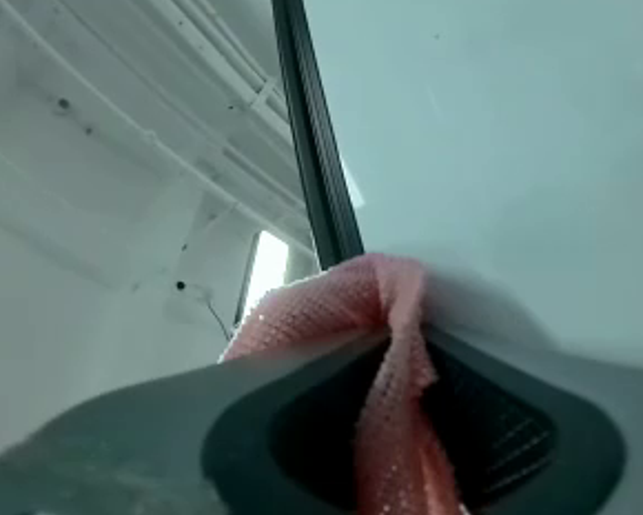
Input: Compare the depth of pixel (123, 203) and pixel (488, 267). Which is farther?
Output: pixel (123, 203)
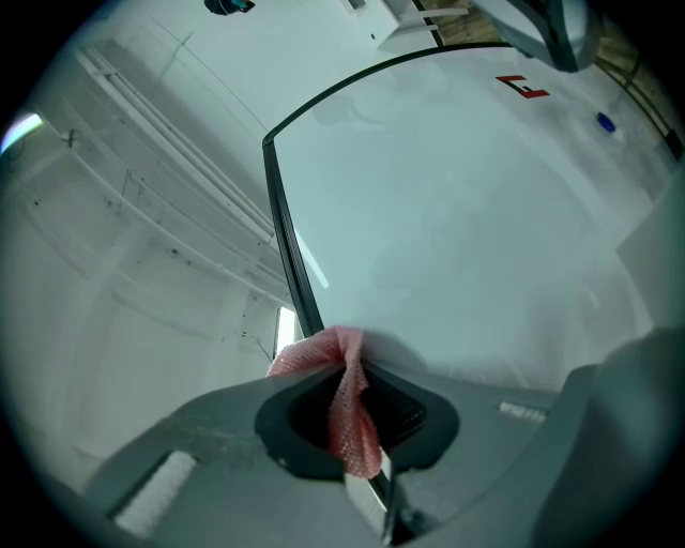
Input: Compare the depth of pixel (438, 344) and pixel (318, 249). Which is farther?
Output: pixel (318, 249)
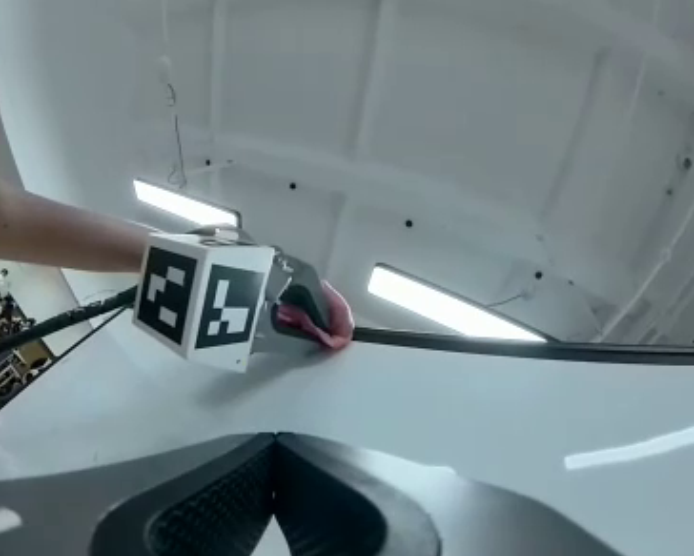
Input: Compare the depth of pixel (311, 52) and pixel (142, 138). Which is farther?
Output: pixel (142, 138)
